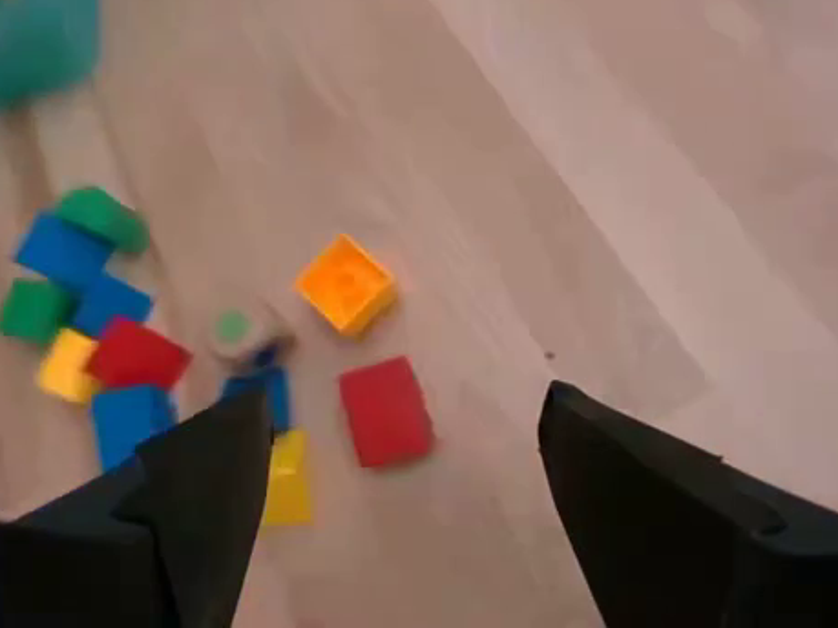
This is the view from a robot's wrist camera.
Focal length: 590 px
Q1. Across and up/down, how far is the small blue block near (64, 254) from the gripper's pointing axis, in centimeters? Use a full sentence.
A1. The in-plane displacement from the gripper axis to the small blue block near (64, 254) amounts to 16.5 cm left and 3.0 cm down.

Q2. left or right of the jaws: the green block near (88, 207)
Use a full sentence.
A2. Aligning the TCP with the green block near (88, 207) requires a shift to the left.

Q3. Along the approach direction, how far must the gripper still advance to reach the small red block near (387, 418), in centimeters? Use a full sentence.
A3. The forward offset of the small red block near (387, 418) from the gripper's fingertips along the tool axis is 11.4 cm.

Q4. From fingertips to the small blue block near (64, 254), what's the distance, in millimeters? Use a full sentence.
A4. The small blue block near (64, 254) sits 264 mm from the gripper's fingertips.

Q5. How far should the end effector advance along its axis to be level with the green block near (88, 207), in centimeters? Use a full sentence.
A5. Moving straight along its axis, the tool tip reaches the level of the green block near (88, 207) after 20.1 cm.

